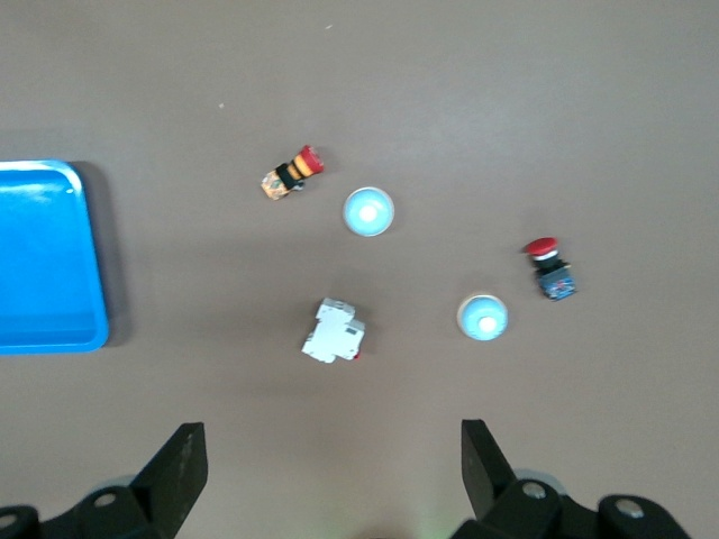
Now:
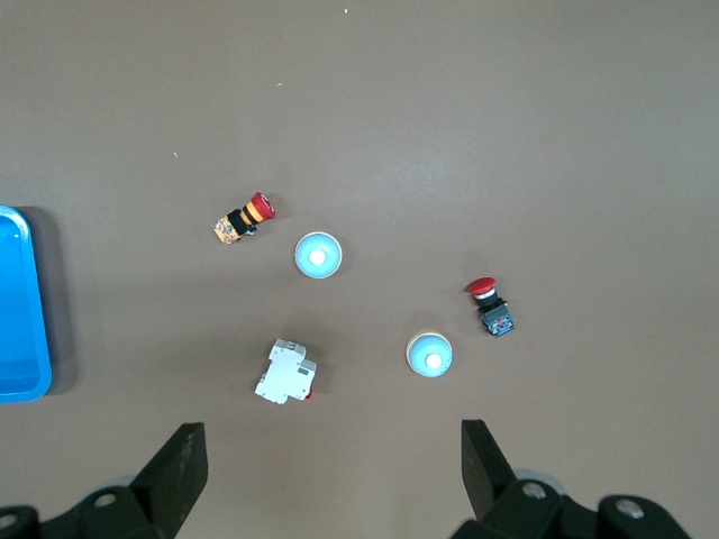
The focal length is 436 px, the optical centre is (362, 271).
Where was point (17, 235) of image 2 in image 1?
[70, 190]
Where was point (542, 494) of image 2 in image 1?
on the gripper
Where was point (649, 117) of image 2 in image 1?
out of view
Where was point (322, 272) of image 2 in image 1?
[373, 229]
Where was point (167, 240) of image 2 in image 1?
[215, 196]
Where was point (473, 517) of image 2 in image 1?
on the gripper
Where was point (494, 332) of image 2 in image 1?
[553, 296]
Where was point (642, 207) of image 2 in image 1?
out of view
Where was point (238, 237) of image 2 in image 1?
[286, 192]
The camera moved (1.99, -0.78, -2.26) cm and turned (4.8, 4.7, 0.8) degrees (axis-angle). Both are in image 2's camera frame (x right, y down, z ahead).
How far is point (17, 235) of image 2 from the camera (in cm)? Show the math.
Same point in image 1: (70, 190)
Lens distortion: small
With the camera's turn undone = (70, 190) rotated by (-4.8, -4.7, -0.8) degrees = (18, 228)
Disparity in y = 228 - 235 = -7 px, too small to triangulate
Depth by eye ≈ 58.1 cm
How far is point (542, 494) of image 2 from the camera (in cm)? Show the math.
Same point in image 1: it moves with the camera, so can't triangulate
Depth by eye ≈ 10.2 cm
